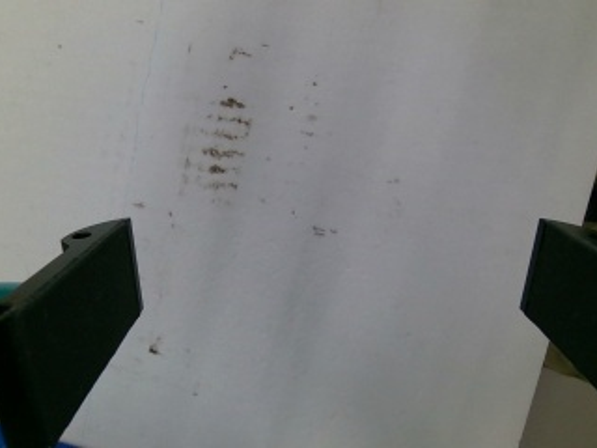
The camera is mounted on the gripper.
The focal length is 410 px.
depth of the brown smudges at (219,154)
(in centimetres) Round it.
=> ~27 cm.
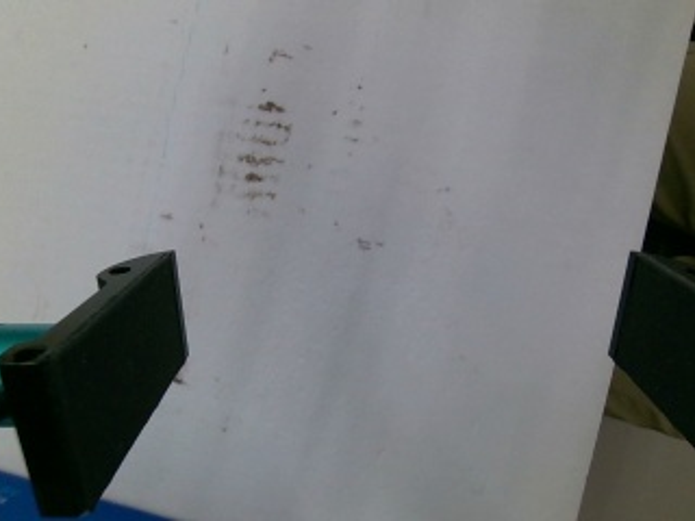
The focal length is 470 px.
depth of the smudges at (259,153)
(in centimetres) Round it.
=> ~29 cm.
